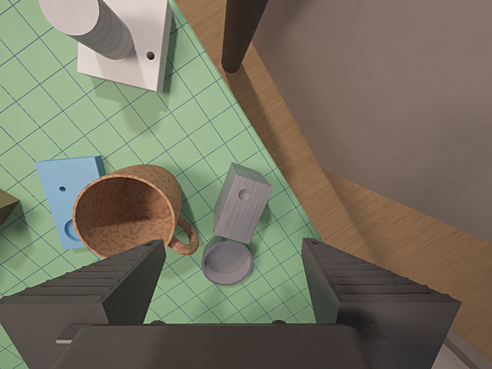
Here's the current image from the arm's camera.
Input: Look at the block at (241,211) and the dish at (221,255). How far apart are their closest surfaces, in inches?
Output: 0.9 inches.
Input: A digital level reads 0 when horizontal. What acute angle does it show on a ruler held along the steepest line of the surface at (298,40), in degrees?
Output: 90°.
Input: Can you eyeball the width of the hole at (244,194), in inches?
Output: 0.4 inches.
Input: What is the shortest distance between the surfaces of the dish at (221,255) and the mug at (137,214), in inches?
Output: 1.0 inches.
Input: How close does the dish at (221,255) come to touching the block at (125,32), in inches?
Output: 6.7 inches.
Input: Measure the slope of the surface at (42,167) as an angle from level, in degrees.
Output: 0°.
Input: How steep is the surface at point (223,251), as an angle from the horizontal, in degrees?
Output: 0°.
